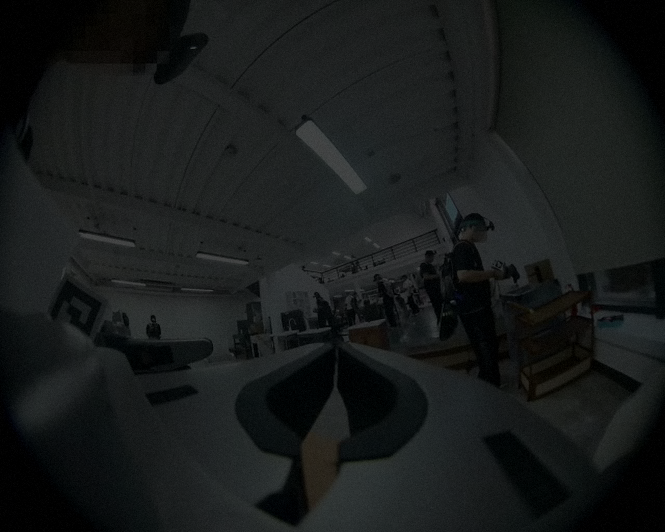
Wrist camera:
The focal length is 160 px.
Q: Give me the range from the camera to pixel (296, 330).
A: about 3.76 meters
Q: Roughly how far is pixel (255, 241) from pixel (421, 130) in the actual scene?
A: about 3.22 meters
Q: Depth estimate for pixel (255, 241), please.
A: about 2.87 meters
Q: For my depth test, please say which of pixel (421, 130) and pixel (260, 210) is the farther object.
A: pixel (260, 210)
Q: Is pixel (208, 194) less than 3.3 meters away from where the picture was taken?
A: yes
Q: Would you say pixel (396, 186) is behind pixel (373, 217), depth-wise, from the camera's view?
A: no
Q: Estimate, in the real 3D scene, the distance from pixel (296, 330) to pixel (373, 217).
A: about 3.20 meters
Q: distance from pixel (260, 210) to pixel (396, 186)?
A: about 2.31 meters
